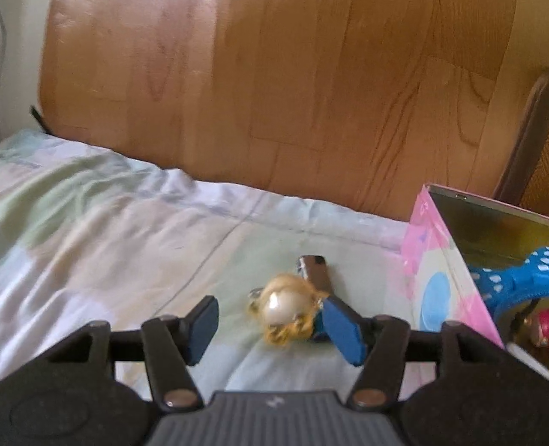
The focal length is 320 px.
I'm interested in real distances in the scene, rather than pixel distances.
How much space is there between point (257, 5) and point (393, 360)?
35.0cm

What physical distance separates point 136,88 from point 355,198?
1.033ft

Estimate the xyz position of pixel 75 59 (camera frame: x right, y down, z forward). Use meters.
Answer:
(-0.303, -0.251, 0.371)

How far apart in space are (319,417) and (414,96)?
333 mm

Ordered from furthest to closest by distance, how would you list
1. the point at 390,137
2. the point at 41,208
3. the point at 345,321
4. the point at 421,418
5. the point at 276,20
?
1. the point at 390,137
2. the point at 276,20
3. the point at 41,208
4. the point at 345,321
5. the point at 421,418

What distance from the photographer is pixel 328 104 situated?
326mm

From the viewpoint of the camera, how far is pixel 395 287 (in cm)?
24.0

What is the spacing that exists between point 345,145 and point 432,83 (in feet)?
0.401

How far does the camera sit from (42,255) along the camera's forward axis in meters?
0.200

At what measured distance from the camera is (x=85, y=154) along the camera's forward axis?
38.1cm

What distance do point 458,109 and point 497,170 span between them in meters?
0.087

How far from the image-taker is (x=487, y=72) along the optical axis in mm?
259

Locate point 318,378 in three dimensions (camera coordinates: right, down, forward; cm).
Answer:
(2.3, 8.2, 15.4)

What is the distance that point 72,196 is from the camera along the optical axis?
0.277 meters

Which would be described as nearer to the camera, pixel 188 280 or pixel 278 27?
pixel 188 280

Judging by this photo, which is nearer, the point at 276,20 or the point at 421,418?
the point at 421,418

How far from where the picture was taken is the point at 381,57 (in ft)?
0.940

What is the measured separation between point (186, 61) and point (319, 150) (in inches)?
7.56

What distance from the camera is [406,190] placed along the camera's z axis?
0.347 m

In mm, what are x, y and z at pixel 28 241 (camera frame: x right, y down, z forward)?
(-205, 14, 209)

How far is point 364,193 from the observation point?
36.4 cm

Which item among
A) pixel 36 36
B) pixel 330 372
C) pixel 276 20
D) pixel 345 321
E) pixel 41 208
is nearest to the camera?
pixel 345 321

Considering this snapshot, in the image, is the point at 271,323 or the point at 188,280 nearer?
the point at 271,323
